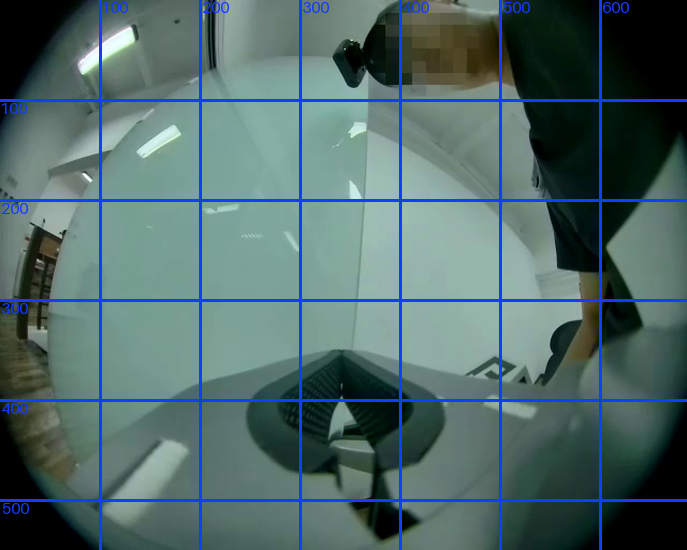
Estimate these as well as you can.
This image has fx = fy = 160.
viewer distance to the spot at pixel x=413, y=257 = 63.8 centimeters
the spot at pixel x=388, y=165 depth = 71.2 centimeters
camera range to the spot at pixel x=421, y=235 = 67.1 centimeters
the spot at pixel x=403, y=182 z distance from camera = 71.4 centimeters
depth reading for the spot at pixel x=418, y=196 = 72.4 centimeters
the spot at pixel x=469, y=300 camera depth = 68.9 centimeters
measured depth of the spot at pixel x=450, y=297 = 65.5 centimeters
